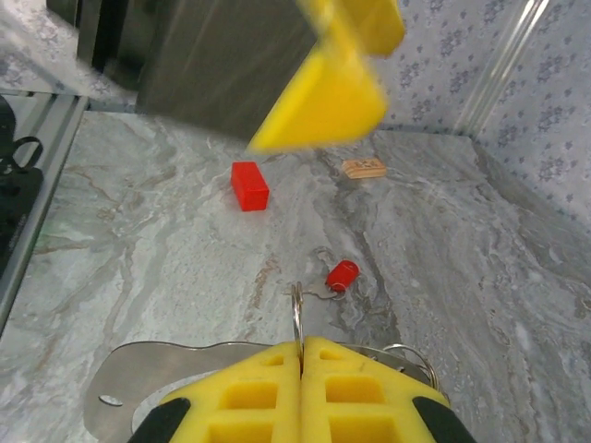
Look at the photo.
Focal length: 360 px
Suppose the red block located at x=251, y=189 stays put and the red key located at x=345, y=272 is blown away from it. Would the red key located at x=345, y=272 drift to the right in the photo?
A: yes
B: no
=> A
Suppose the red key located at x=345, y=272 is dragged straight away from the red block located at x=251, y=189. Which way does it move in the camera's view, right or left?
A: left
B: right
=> B
